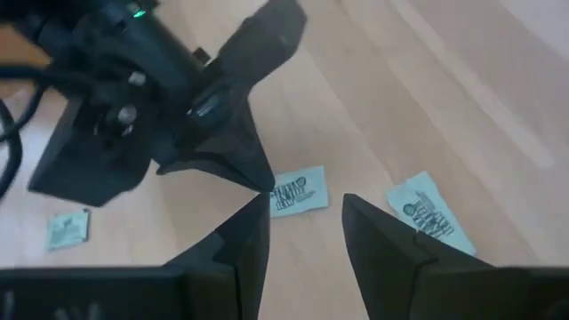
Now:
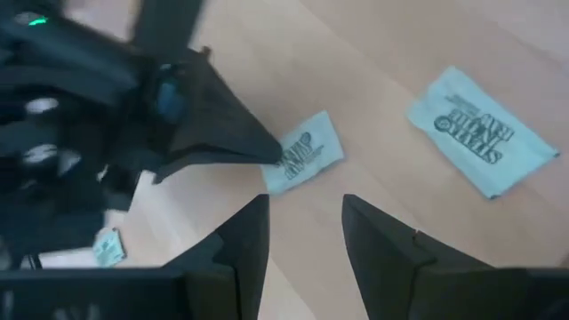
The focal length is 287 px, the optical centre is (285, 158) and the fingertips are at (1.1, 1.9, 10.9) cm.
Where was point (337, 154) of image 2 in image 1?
[324, 202]
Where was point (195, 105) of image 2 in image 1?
[228, 122]
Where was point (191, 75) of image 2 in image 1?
[237, 96]
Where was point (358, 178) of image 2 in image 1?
[336, 226]
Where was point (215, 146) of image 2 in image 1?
[227, 161]
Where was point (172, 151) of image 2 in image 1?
[195, 151]
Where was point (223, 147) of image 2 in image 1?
[233, 164]
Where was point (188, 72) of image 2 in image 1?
[236, 93]
